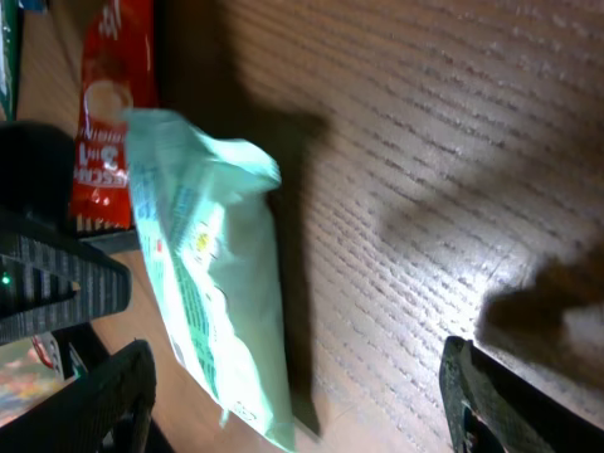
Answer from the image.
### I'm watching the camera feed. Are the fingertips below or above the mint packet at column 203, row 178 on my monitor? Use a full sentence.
In the image, the fingertips are below the mint packet at column 203, row 178.

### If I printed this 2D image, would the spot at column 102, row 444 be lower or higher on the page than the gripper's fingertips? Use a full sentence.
The spot at column 102, row 444 is lower in the 2D image.

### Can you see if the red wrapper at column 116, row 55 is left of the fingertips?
yes

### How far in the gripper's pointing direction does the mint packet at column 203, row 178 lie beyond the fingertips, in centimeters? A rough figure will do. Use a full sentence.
The along-axis distance from the fingertips to the mint packet at column 203, row 178 works out to 5 centimeters.

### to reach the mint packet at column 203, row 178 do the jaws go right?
no

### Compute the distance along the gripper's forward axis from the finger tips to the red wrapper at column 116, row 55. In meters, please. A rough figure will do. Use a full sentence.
The approach depth from the fingertips to the red wrapper at column 116, row 55 is about 0.10 meters.

